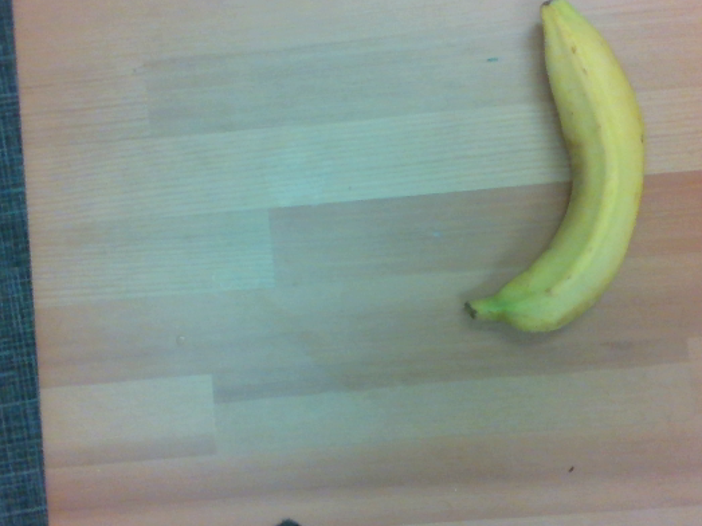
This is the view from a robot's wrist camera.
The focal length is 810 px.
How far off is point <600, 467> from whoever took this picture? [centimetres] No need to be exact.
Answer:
43 centimetres
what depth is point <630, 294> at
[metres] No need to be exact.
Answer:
0.43 metres
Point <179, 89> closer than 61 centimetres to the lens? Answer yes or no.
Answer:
yes
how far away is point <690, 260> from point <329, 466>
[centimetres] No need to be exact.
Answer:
22 centimetres
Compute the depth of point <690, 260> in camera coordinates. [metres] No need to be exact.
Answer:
0.43 metres
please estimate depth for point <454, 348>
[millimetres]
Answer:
432 millimetres
